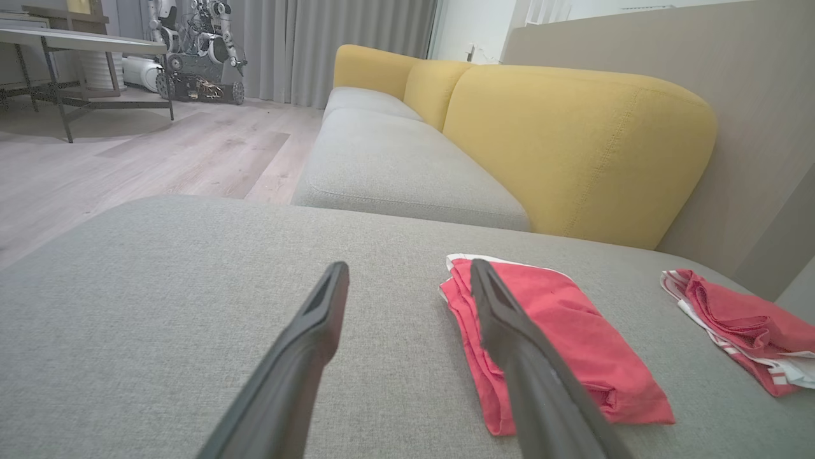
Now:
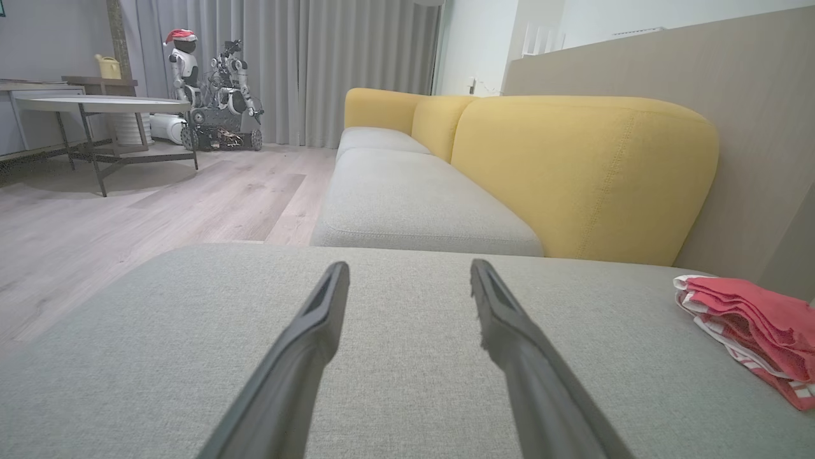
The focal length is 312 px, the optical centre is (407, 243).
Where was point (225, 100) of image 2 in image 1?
[206, 46]
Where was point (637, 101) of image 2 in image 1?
[641, 78]
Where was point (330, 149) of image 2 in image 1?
[317, 109]
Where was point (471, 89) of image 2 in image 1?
[469, 56]
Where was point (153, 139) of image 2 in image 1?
[125, 84]
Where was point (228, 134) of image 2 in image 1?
[207, 84]
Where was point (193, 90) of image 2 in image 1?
[171, 33]
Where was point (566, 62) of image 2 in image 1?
[570, 34]
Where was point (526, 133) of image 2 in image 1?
[524, 105]
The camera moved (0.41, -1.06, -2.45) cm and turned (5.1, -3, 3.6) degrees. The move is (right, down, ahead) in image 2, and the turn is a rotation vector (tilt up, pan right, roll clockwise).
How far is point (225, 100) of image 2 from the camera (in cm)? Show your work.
In image 1: (206, 46)
Lens distortion: small
Without the rotation = (206, 46) rotated by (-5.1, 3, -3.6) degrees = (227, 99)
Shift in x = 227 - 225 = 2 px, too small to triangulate
Estimated depth: about 288.6 cm
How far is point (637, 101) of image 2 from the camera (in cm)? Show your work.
In image 1: (641, 78)
Lens distortion: too large to triangulate
Estimated depth: about 66.8 cm
